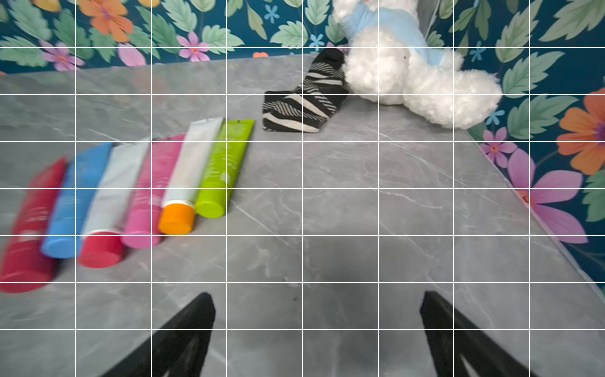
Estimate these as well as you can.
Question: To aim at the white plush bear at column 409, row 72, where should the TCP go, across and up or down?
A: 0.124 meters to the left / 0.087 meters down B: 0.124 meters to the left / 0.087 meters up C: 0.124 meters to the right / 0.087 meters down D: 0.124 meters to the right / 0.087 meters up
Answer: D

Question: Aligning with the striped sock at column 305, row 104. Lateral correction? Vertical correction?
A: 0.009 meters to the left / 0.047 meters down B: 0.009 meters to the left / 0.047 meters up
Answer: B

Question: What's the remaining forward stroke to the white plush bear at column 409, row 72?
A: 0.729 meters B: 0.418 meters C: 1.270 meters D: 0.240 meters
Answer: D

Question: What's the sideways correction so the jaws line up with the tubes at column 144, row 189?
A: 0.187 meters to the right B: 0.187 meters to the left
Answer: B

